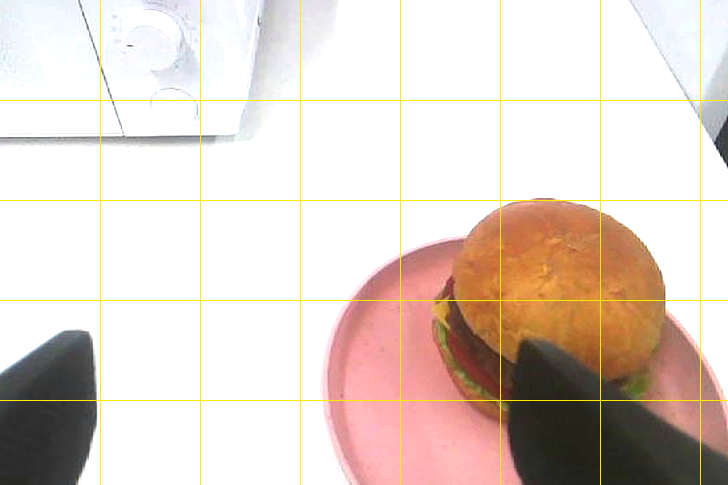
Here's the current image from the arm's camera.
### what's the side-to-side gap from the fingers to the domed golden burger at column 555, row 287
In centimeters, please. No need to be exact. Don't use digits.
right by eleven centimetres

